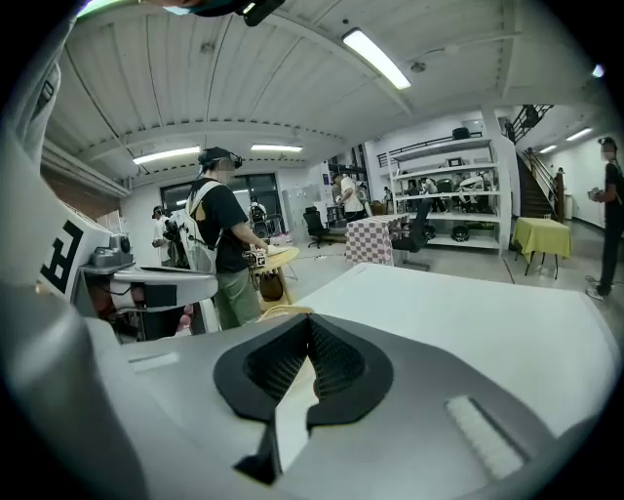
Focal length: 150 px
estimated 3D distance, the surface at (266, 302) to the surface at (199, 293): 4 feet
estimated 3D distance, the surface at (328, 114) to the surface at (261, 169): 9 feet
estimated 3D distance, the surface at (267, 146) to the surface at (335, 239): 10 feet
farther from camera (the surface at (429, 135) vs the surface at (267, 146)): The surface at (429, 135)
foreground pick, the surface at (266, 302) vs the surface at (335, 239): The surface at (266, 302)
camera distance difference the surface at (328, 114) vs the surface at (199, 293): 7 feet
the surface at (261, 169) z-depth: 14 feet
